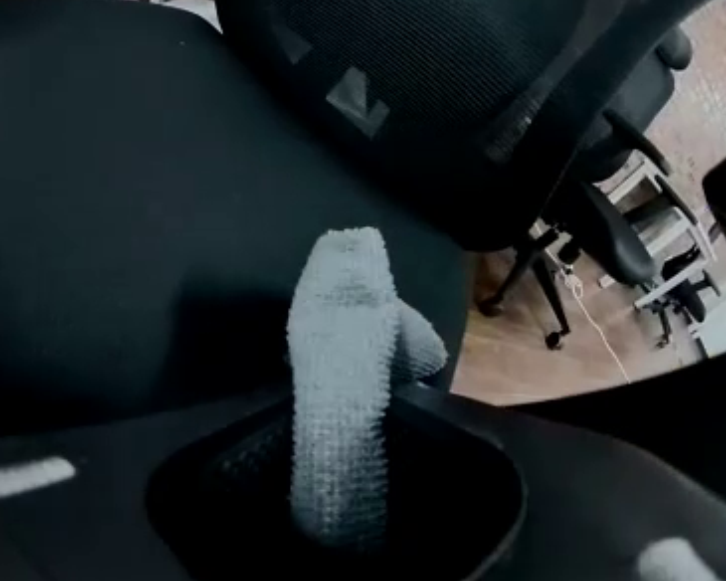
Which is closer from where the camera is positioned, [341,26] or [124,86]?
[124,86]

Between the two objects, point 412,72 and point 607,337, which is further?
point 607,337

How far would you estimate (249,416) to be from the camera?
7.4 centimetres

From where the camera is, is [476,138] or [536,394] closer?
[476,138]

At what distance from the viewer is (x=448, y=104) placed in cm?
22.5

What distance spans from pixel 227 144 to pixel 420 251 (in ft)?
0.56

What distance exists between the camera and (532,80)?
0.19 meters

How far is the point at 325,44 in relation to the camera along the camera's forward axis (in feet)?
0.78

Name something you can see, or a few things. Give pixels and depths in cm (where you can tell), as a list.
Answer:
- seat (54,166)
- cloth (343,375): 8.5 cm

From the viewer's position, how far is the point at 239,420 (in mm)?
71

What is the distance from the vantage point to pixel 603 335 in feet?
4.82

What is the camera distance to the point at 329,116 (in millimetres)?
272

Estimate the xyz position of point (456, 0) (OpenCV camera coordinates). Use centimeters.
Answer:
(8.7, -24.5, 18.1)

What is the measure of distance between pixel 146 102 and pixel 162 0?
154.6 centimetres

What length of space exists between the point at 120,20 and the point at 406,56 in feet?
0.94

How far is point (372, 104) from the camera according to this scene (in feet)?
0.82

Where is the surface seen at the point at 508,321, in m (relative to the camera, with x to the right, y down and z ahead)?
(0.527, 0.124, 1.060)

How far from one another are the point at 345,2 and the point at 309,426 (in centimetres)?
33.9
